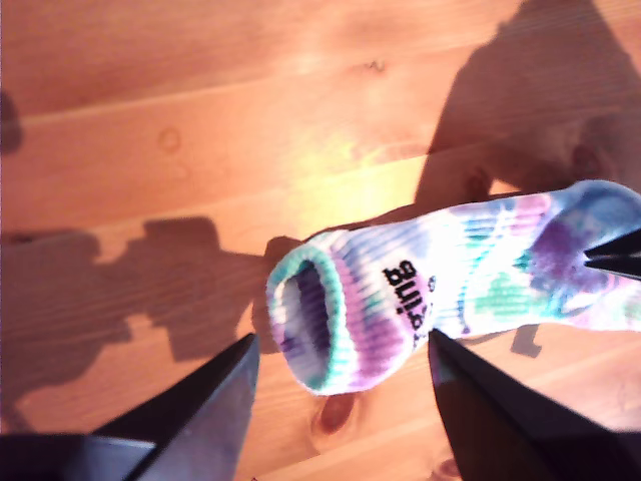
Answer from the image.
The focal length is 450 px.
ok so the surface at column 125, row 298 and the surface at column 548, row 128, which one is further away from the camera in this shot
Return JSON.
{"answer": "surface at column 548, row 128"}
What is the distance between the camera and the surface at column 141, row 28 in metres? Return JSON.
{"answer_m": 0.182}
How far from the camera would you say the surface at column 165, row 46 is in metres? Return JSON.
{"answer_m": 0.186}
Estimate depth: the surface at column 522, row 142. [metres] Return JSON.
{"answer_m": 0.237}
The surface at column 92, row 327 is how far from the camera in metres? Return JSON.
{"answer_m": 0.197}
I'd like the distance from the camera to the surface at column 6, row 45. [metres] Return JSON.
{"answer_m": 0.171}
